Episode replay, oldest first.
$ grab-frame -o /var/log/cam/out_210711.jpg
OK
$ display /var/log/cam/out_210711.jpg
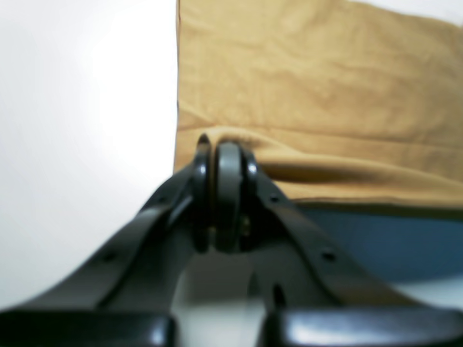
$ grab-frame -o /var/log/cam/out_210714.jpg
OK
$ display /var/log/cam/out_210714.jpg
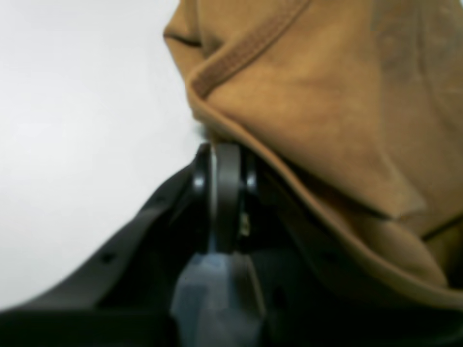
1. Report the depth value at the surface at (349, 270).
2.4 inches
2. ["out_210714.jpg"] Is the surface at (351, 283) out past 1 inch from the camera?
yes
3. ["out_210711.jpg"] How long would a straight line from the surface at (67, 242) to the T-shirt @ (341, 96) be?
10.1 inches
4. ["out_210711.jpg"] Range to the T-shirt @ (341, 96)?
9.9 inches
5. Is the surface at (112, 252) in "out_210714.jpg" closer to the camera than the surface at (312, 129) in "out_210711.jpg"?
yes
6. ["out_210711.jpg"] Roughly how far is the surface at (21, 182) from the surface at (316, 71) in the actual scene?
10.2 inches
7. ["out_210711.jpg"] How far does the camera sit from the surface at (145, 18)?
8.9 inches
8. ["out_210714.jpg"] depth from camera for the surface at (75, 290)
2.0 inches
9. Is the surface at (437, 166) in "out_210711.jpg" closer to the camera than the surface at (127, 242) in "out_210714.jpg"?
no
